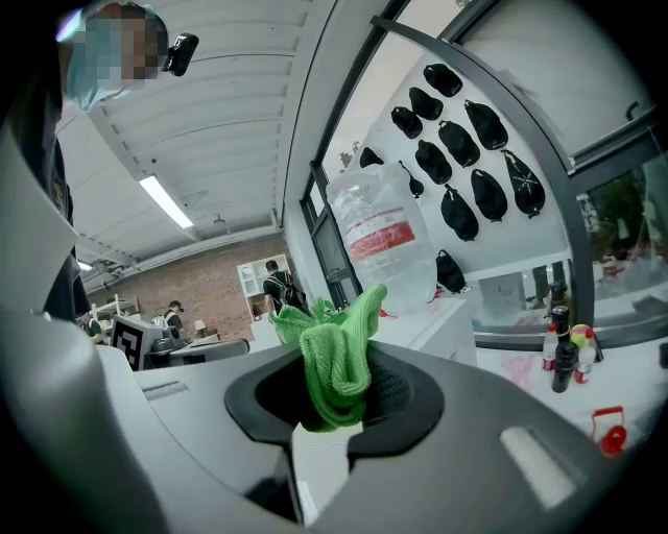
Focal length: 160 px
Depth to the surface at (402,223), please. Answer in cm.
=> approximately 39.4 cm
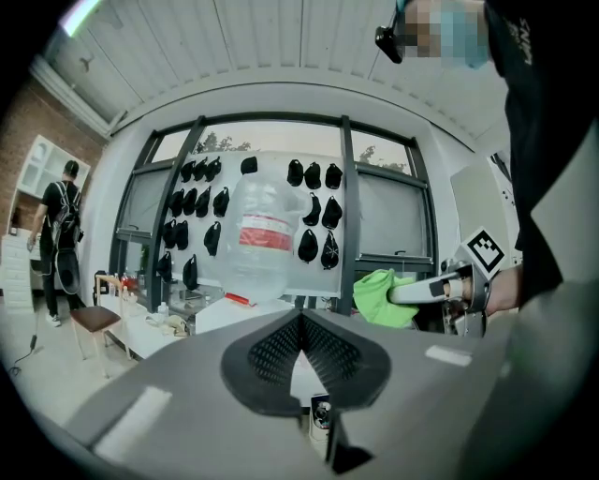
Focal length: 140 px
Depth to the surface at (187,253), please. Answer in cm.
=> approximately 104.5 cm
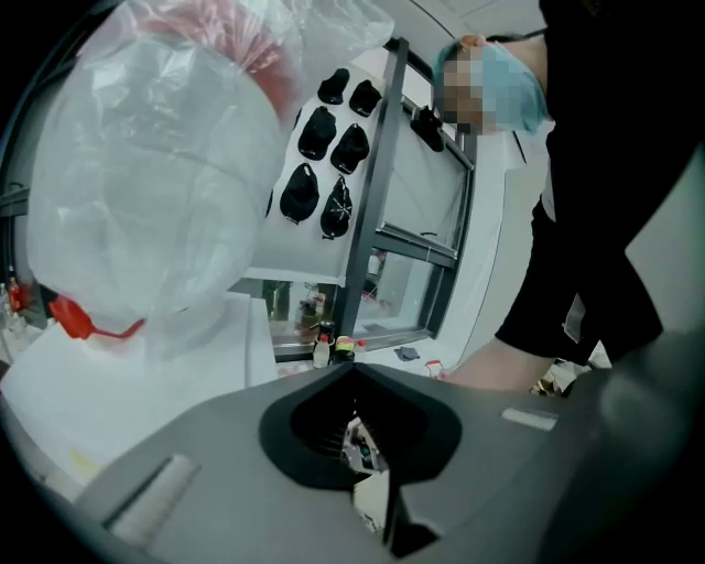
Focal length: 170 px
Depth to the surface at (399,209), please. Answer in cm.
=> approximately 80.6 cm
